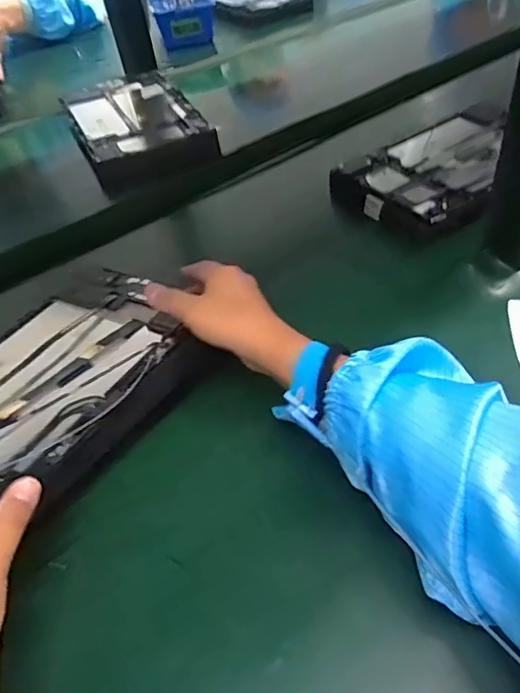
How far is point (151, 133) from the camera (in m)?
0.702
